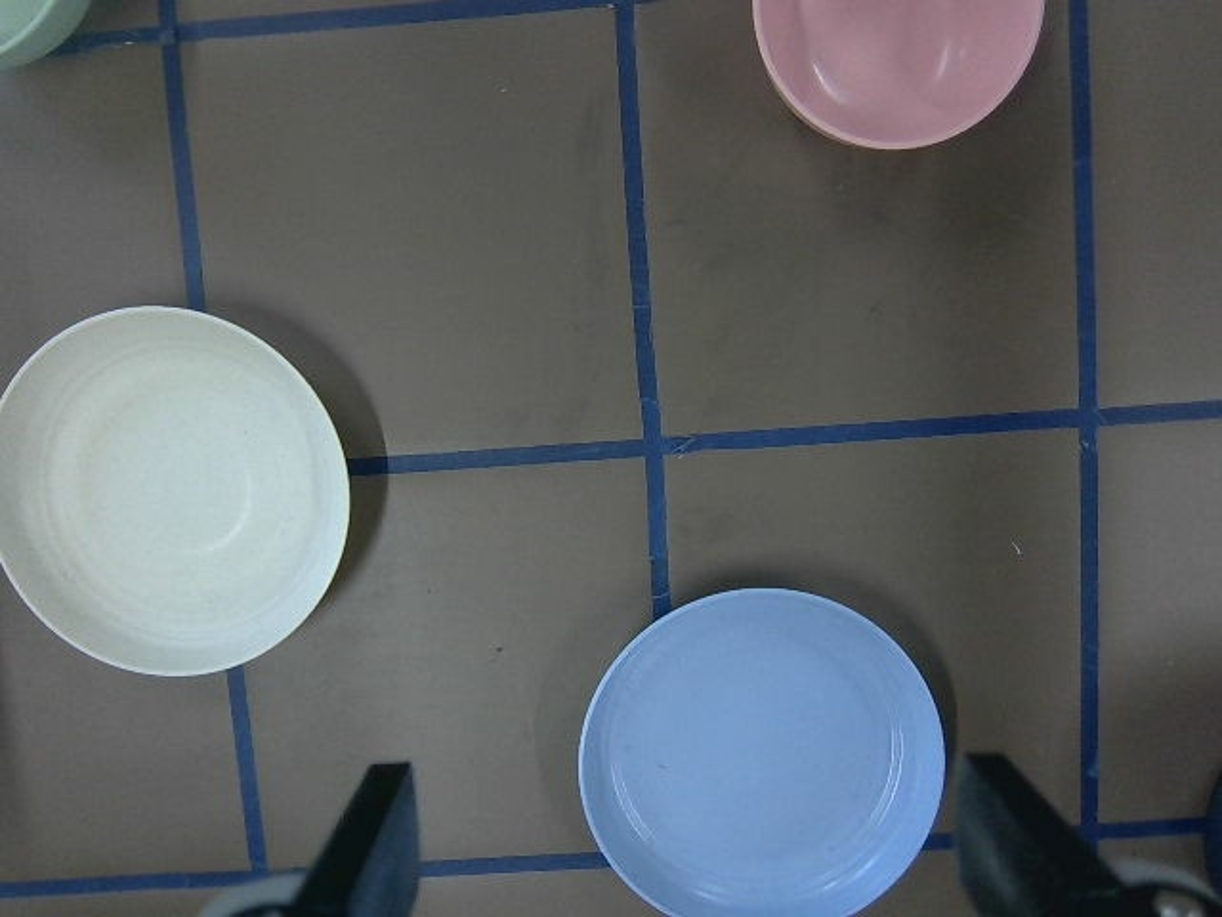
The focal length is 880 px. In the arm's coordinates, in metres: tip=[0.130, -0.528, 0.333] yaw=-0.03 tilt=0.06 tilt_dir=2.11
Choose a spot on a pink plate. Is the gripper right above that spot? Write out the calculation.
Pink plate: pixel (884, 75)
Where the gripper would land: (657, 534)
Error right in the picture ≈ 0.123 m
Error up in the picture ≈ 0.245 m
Picture right, in the arm's axes = (cos(yaw), sin(yaw)) = (cos(-0.03), sin(-0.03)) = (1.000, -0.030)
Picture up, in the arm's axes = (-sin(yaw), cos(yaw)) = (0.030, 1.000)
Move = error right × picture right + error up × picture up = 0.123 × (1.000, -0.030) + 0.245 × (0.030, 1.000) = (0.130, 0.241) m
Target = tip + move = (0.130, -0.528) + (0.130, 0.241) = (0.260, -0.287) m
Length of the move = √(0.130² + 0.241²) = 0.274 m
Lined up (within 0.02 m)? 0.274 ≥ 0.02, so no
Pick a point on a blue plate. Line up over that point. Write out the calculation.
Blue plate: pixel (760, 763)
Where the gripper would land: (657, 534)
Error right in the picture ≈ 0.058 m
Error up in the picture ≈ -0.134 m
Picture right, in the arm's axes = (cos(yaw), sin(yaw)) = (cos(-0.03), sin(-0.03)) = (1.000, -0.030)
Picture up, in the arm's axes = (-sin(yaw), cos(yaw)) = (0.030, 1.000)
Move = error right × picture right + error up × picture up = 0.058 × (1.000, -0.030) + (-0.134) × (0.030, 1.000) = (0.054, -0.136) m
Target = tip + move = (0.130, -0.528) + (0.054, -0.136) = (0.184, -0.664) m
Length of the move = √(0.054² + (-0.136)²) = 0.146 m
Already lined up (within 0.02 m)? 0.146 ≥ 0.02, so no
